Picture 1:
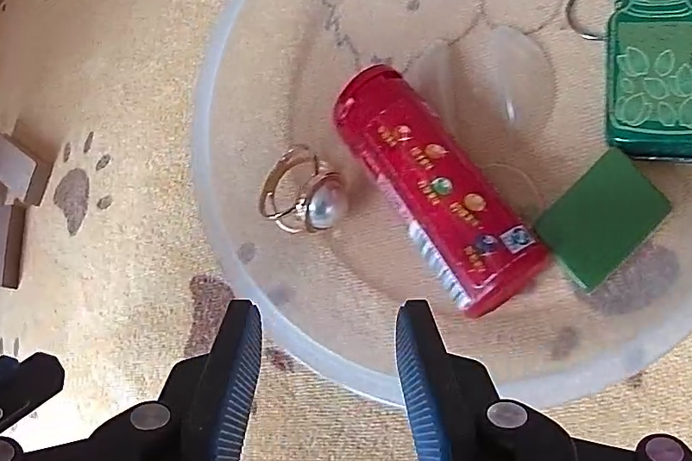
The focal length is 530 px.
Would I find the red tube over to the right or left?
right
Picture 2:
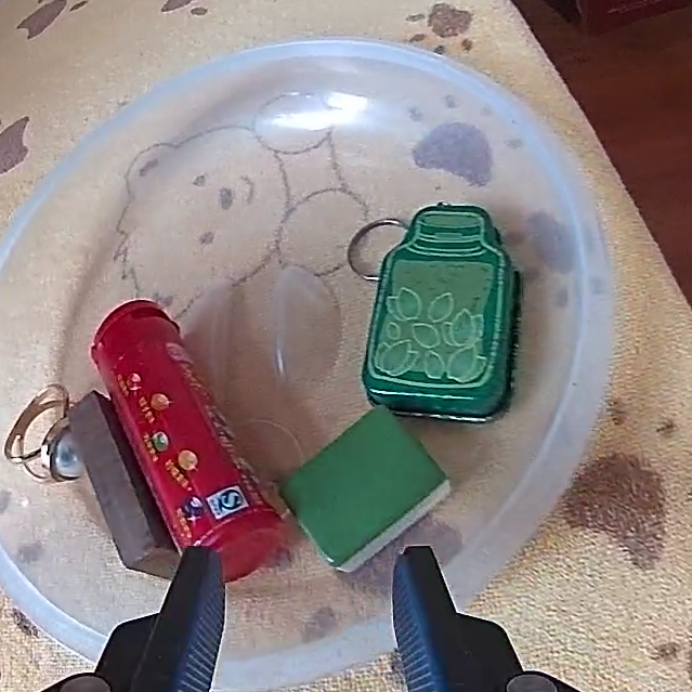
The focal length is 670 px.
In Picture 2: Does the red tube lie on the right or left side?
left
